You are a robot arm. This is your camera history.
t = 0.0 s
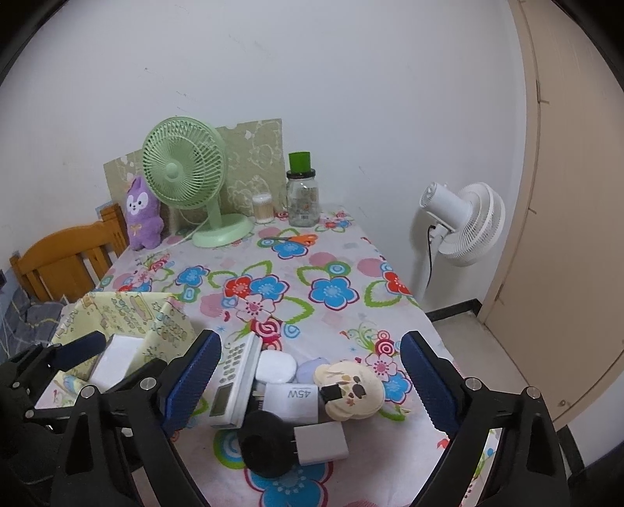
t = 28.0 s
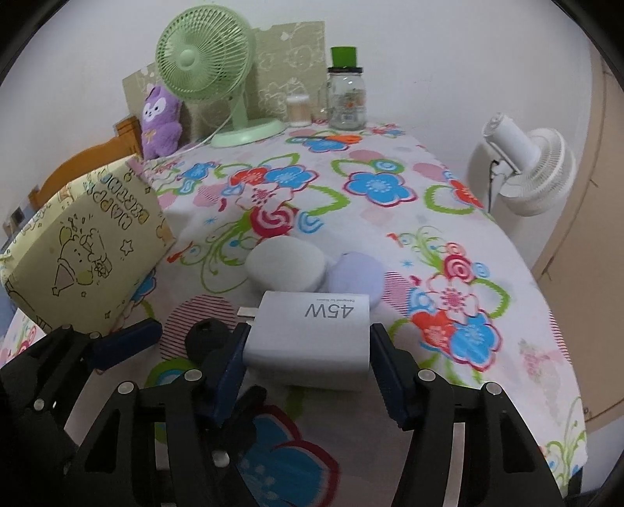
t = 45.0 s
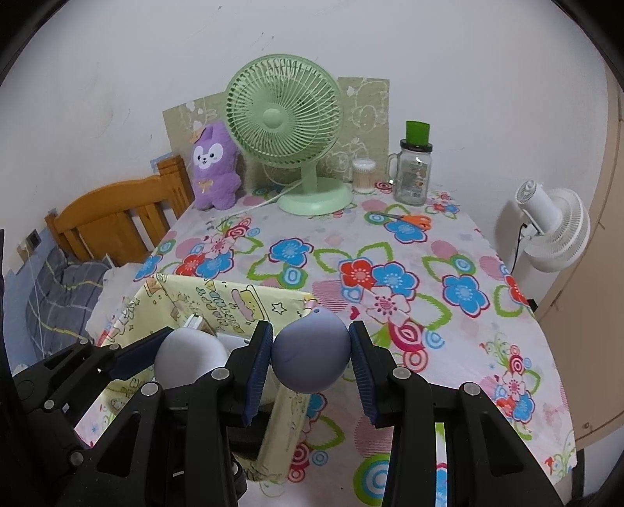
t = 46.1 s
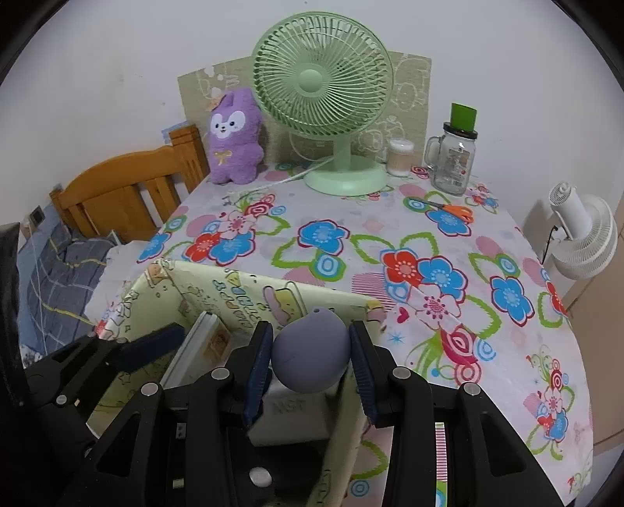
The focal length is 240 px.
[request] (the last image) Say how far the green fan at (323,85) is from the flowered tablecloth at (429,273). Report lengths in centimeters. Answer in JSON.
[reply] {"value_cm": 28.7}
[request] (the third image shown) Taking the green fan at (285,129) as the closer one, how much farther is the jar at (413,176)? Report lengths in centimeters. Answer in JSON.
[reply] {"value_cm": 11.2}
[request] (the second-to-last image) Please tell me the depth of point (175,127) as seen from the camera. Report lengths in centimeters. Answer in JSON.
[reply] {"value_cm": 50.8}
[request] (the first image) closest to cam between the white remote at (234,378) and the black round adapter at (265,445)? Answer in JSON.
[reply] {"value": "black round adapter"}
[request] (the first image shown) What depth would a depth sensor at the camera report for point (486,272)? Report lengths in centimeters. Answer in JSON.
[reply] {"value_cm": 104.0}
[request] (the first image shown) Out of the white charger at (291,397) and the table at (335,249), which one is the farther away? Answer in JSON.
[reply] {"value": "table"}
